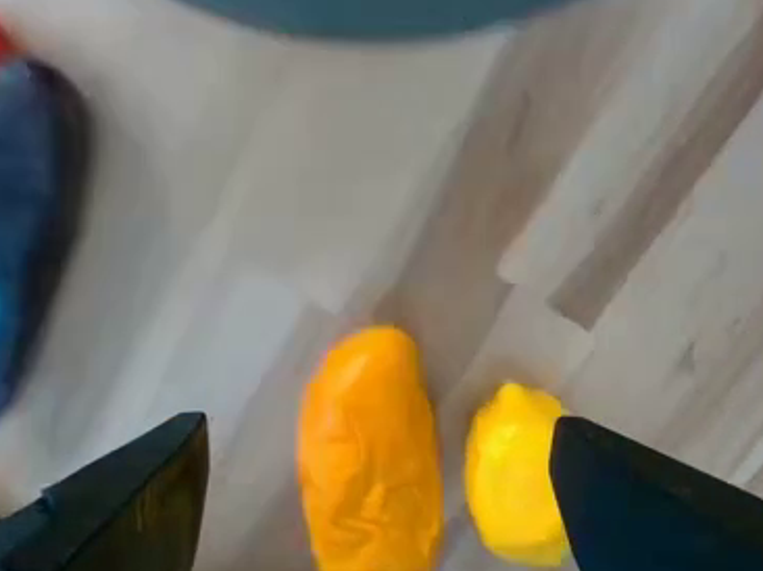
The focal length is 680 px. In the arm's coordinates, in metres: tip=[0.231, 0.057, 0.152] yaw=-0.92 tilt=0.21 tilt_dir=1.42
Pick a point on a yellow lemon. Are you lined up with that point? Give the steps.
Yellow lemon: pixel (509, 492)
Going straight down, the gripper lands at: (420, 298)
Gap right in the image ≈ 0.034 m
Gap up in the image ≈ -0.065 m
Image right, in the arm's axes = (cos(yaw), sin(yaw)) = (cos(-0.92), sin(-0.92)) = (0.606, -0.796)
Image up, in the arm's axes = (-sin(yaw), cos(yaw)) = (0.796, 0.606)
Move = gap right × image right + gap up × image up = 0.034 × (0.606, -0.796) + (-0.065) × (0.796, 0.606) = (-0.031, -0.066) m
Target = tip + move = (0.231, 0.057) + (-0.031, -0.066) = (0.200, -0.009) m
Distance to move = √((-0.031)² + (-0.066)²) = 0.073 m
Lined up (within 0.02 m)? 0.073 ≥ 0.02, so no
